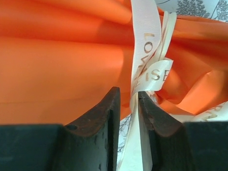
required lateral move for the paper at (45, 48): Left
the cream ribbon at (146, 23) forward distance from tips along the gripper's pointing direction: 1.8 inches
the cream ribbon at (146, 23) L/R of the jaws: Right
